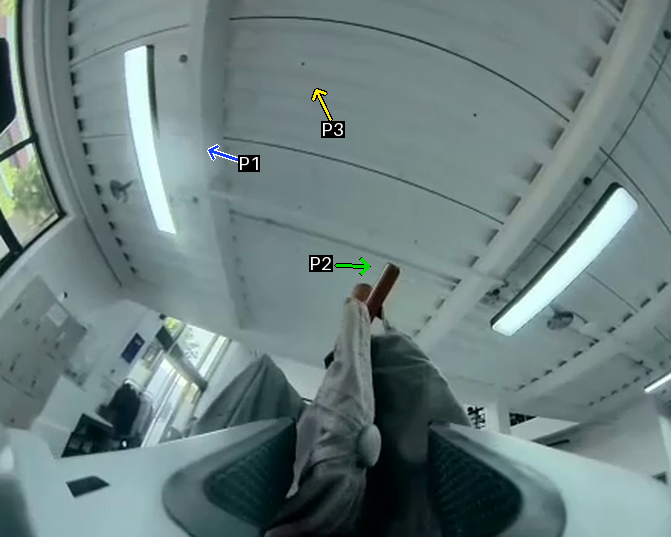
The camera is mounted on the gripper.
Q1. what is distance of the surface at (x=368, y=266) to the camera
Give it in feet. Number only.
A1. 5.8

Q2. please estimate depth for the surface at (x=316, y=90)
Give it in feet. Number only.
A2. 3.6

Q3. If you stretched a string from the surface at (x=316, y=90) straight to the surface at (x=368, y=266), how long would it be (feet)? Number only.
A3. 3.9

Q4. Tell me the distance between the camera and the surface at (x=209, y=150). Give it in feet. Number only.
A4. 4.3

